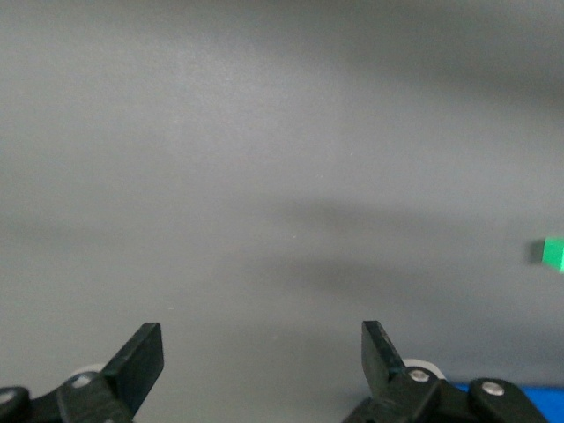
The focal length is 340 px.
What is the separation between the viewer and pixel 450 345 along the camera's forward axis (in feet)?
1.67

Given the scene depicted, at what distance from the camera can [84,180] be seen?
0.45 m

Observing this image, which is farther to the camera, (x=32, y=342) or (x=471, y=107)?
(x=32, y=342)

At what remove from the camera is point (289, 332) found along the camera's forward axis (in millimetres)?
502

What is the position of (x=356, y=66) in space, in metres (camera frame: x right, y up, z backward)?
(0.089, 0.185, -0.423)

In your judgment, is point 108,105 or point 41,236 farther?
point 41,236

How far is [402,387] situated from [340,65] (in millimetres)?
402

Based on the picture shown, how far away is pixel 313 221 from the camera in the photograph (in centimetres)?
46.6

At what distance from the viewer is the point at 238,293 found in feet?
1.60

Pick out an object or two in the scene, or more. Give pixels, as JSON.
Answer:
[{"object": "green cube", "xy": [553, 253]}]

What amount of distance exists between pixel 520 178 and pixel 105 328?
2.043 feet

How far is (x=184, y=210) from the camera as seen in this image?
0.46m

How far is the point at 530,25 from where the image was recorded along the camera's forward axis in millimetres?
413

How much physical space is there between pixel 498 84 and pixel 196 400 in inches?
24.26

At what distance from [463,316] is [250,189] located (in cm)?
36.2

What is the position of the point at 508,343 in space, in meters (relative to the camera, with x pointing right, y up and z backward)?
(0.336, -0.192, -0.508)

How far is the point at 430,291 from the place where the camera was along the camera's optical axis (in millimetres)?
491

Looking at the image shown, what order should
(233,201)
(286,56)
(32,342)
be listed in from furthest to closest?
1. (32,342)
2. (233,201)
3. (286,56)
